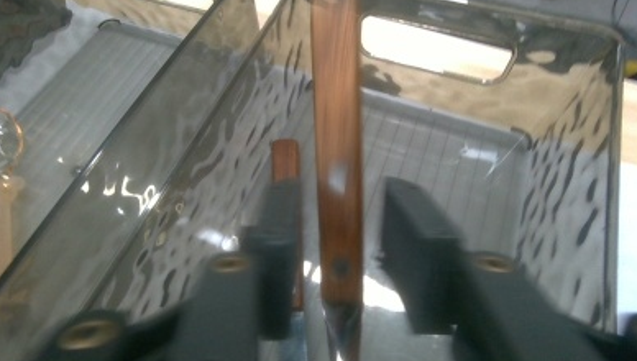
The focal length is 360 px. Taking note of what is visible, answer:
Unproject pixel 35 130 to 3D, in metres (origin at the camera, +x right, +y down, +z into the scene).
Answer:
(-0.193, -0.034, 0.235)

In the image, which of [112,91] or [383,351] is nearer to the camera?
[383,351]

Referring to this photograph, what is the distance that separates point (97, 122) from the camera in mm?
240

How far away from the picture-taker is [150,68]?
0.863 feet

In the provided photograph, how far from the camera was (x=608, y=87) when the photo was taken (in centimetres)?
15.3

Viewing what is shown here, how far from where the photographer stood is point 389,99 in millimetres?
242

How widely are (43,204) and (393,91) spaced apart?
23.1cm

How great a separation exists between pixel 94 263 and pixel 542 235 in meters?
0.202

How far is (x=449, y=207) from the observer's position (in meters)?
0.208

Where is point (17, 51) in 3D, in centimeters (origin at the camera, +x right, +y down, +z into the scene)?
(-21.5, -9.2, 24.7)

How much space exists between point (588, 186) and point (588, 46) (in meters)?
0.073

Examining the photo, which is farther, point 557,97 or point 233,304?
point 557,97

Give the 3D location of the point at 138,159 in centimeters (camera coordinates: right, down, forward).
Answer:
(-8.3, -0.9, 16.1)

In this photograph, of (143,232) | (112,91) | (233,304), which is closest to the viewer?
(233,304)

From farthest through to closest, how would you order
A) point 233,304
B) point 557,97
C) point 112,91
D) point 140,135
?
point 112,91
point 557,97
point 140,135
point 233,304

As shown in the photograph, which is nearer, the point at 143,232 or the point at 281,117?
the point at 143,232

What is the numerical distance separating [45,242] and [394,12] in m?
0.192

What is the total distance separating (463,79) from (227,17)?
13.8cm

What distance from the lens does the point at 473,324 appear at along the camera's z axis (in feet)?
0.213

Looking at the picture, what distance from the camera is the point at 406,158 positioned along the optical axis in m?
0.223

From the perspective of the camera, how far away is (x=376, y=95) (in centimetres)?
24.4

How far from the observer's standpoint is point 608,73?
0.158 metres

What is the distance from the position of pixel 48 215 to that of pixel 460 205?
0.198 meters
